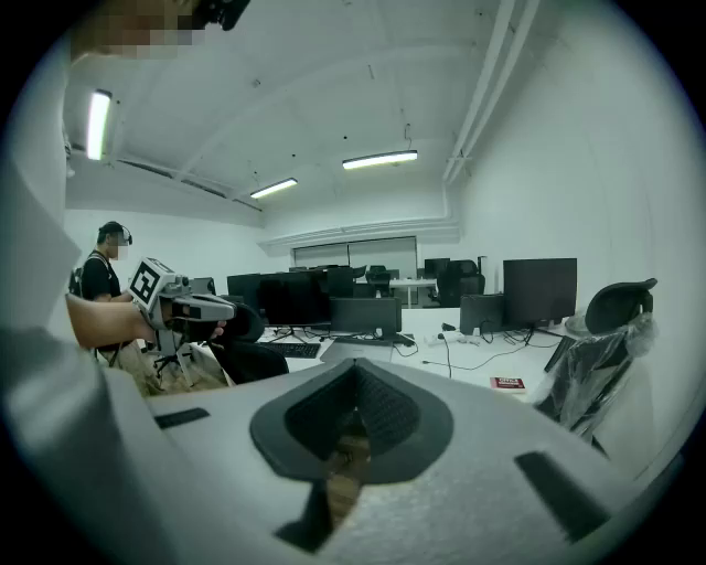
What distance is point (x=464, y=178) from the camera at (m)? 2.73
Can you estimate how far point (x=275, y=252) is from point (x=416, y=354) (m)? 5.09
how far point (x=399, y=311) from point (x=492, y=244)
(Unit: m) 2.23
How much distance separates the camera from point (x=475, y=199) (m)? 2.43
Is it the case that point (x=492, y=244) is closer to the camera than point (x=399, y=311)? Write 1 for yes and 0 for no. 0
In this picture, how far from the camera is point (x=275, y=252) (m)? 4.87
